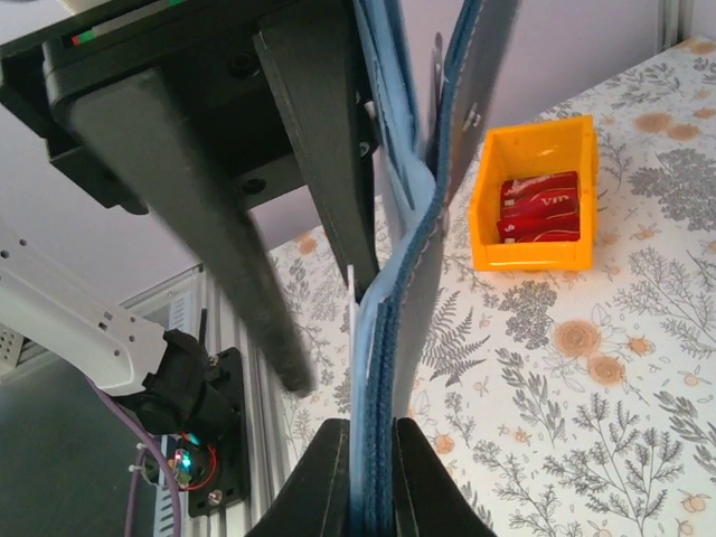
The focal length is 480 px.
> What distance is the orange bin near (538, 255) from the camera at?
(A) 197.6 centimeters
(B) 24.4 centimeters
(C) 49.0 centimeters
(D) 98.4 centimeters
C
> How far would I have to move to get from the point at (636, 122) to the point at (575, 156) in a straight line?
(A) 3.2 centimeters
(B) 5.0 centimeters
(C) 7.8 centimeters
(D) 12.2 centimeters
D
> The point at (237, 335) vs the point at (700, 251): is the first one nearer the camera?
(A) Yes
(B) No
B
> what's the real distance the orange bin near (538, 255) to the point at (237, 335)
(A) 75.3 centimeters
(B) 39.8 centimeters
B
